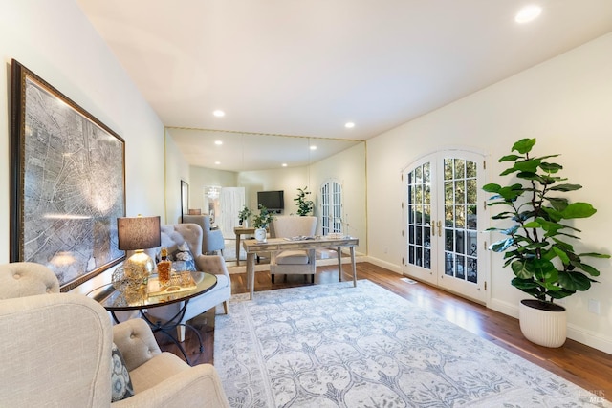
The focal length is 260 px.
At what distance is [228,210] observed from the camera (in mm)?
4918

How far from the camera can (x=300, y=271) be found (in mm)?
4113

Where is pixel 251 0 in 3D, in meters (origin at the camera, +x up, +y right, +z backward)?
(1.38, -0.37, -1.78)

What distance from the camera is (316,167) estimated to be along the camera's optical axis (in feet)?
18.2

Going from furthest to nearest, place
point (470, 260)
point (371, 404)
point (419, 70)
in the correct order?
1. point (470, 260)
2. point (419, 70)
3. point (371, 404)

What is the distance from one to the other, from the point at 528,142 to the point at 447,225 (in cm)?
167

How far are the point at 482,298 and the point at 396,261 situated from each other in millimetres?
1626

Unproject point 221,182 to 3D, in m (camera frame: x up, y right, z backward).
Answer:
(0.40, -1.61, -4.99)

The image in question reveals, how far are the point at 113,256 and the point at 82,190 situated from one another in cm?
75

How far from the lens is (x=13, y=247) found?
117cm

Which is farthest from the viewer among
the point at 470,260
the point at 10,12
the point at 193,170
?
the point at 193,170

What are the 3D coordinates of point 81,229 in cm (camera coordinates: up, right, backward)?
(-17, -145, -170)

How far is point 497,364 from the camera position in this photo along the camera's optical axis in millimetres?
2057

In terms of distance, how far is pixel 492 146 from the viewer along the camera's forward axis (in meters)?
3.13

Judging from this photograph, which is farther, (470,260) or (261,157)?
(261,157)

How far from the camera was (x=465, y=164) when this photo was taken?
3520 mm

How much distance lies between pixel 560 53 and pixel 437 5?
5.35ft

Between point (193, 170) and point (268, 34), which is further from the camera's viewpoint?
point (193, 170)

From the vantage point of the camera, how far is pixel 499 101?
3035 mm

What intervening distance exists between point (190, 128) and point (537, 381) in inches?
208

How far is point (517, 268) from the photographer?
242 centimetres

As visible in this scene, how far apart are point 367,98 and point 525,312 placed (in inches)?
113
